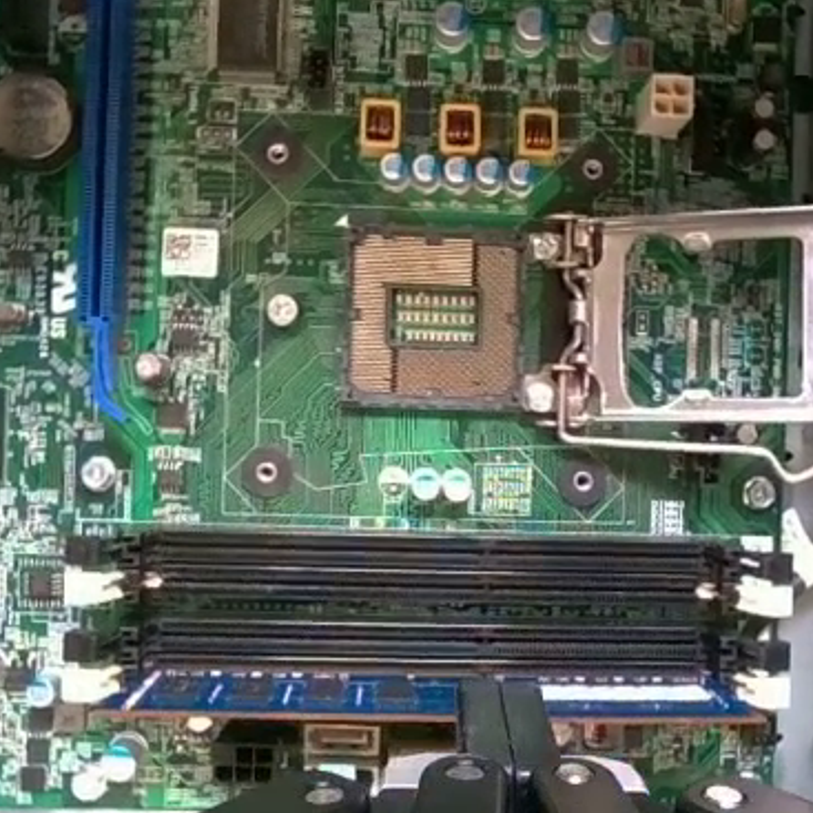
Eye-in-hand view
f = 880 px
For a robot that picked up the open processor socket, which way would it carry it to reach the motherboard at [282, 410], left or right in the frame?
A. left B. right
A
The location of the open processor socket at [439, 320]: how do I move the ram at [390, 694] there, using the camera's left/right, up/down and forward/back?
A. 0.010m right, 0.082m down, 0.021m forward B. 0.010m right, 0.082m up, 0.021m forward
B
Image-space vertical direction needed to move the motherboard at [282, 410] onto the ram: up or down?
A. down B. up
A
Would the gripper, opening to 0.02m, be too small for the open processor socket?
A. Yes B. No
A
